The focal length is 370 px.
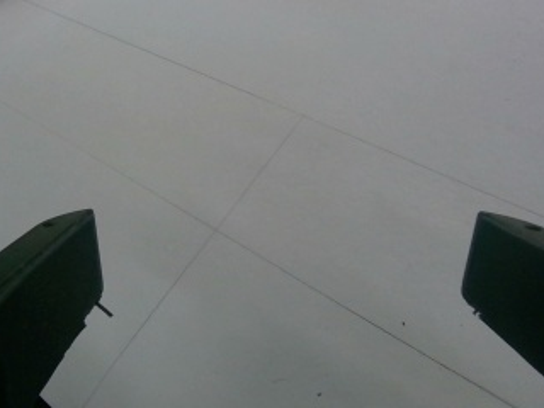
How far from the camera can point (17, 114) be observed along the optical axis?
0.808 ft

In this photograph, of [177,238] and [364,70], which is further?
[364,70]

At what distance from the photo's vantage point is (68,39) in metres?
0.28

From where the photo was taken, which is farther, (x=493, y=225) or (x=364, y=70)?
(x=364, y=70)

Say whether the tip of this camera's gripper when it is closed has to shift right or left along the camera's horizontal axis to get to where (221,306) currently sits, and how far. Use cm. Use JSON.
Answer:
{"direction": "left", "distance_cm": 2.5}

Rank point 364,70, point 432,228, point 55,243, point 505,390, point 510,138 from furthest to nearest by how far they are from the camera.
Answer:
point 364,70 → point 510,138 → point 432,228 → point 505,390 → point 55,243

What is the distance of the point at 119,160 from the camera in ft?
0.73

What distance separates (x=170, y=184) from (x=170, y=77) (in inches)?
3.57

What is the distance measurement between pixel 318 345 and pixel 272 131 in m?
0.13

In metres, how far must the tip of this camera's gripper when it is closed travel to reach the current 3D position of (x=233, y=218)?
0.09

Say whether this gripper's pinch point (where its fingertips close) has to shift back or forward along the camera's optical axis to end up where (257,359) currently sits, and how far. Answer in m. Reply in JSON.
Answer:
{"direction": "forward", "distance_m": 0.053}

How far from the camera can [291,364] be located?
0.16 meters

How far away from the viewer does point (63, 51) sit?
277 millimetres

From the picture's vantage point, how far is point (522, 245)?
0.08m

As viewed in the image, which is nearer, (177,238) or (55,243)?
(55,243)

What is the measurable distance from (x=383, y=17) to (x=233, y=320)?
9.46 inches

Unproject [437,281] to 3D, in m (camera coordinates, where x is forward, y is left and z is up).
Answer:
(0.181, -0.078, -0.037)

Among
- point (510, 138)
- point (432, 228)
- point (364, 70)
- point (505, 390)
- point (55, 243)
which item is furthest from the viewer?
point (364, 70)

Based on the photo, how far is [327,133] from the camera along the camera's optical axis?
0.745 feet

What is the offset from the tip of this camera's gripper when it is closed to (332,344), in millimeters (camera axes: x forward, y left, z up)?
(56, -26, -57)

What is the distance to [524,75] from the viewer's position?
24.3 centimetres

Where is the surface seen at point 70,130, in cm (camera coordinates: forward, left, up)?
(23.7, 13.5, 4.9)

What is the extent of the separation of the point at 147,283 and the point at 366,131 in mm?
152

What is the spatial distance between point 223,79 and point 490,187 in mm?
176

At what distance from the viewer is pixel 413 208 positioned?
0.20 m

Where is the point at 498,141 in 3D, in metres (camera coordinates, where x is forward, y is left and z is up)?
(0.219, -0.129, 0.035)

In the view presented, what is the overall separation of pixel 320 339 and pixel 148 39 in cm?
24.7
